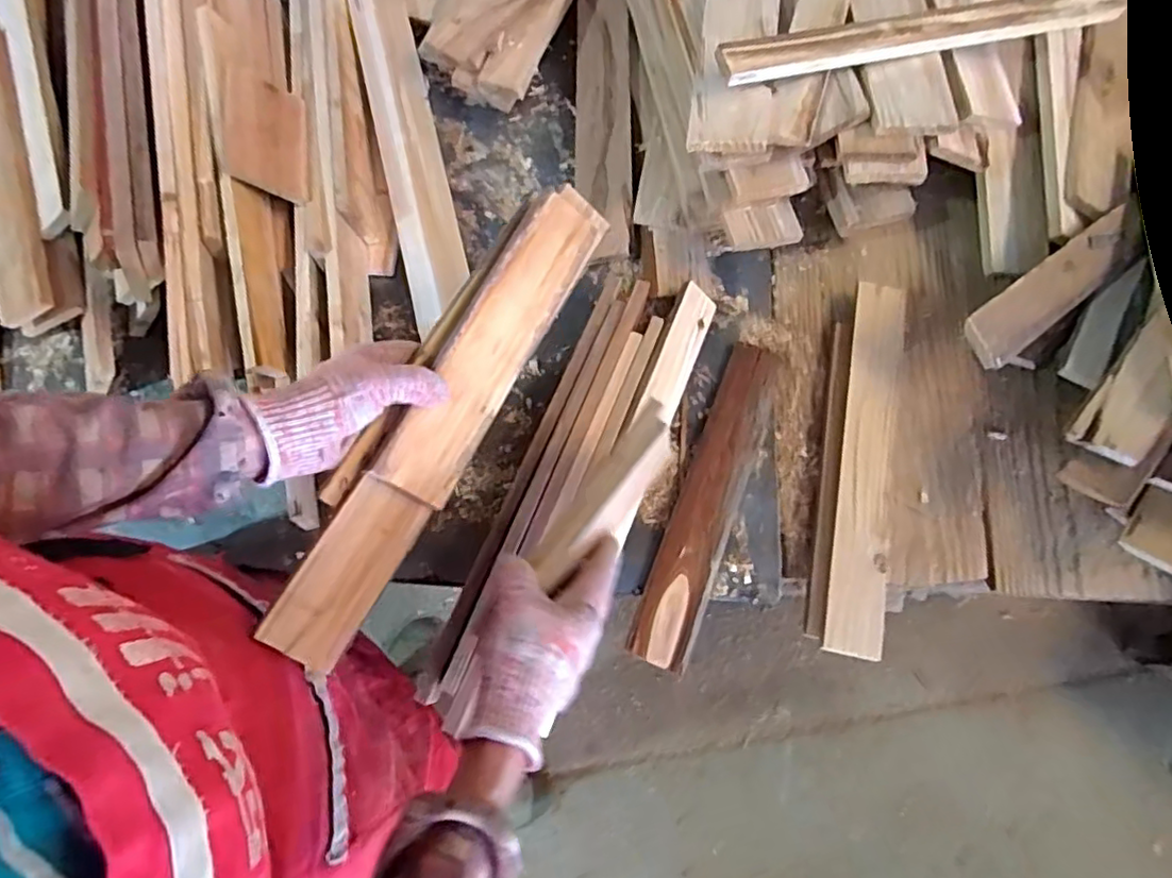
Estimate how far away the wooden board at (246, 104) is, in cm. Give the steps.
Endpoints: (200, 8), (301, 203)
Actual size: about 23.0 cm
Size in pixels = sqrt((301 - 200)^2 + (203 - 8)^2) = 220 px
Focal length: about 640 px
Depth = focal length * actual size / size in pixels = 640 * 23.0 / 220 = 66.9 cm
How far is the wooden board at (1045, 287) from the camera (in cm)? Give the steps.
Endpoints: (968, 343), (1127, 224)
Actual size: about 20.1 cm
Size in pixels = sqrt((1127 - 968)^2 + (343 - 224)^2) = 199 px
Depth = focal length * actual size / size in pixels = 640 * 20.1 / 199 = 64.6 cm
